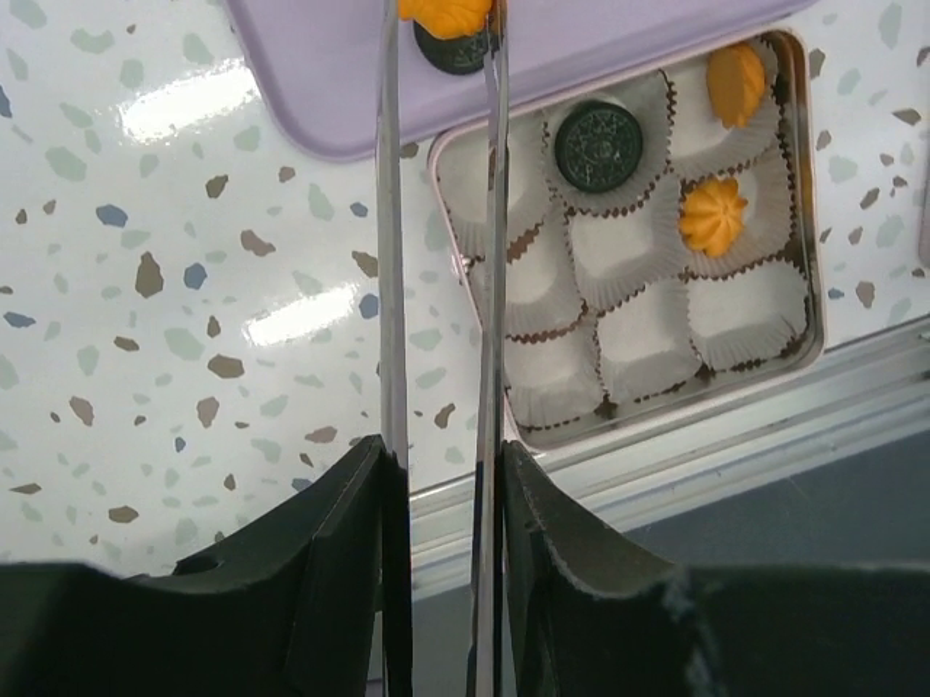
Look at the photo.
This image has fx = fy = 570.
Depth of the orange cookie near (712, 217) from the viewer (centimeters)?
31.5 cm.
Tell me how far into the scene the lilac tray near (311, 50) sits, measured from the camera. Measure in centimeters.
28.2 cm.
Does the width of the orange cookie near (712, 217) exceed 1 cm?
Yes.
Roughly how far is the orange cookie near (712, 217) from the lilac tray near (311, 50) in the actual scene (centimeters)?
23.0 cm.
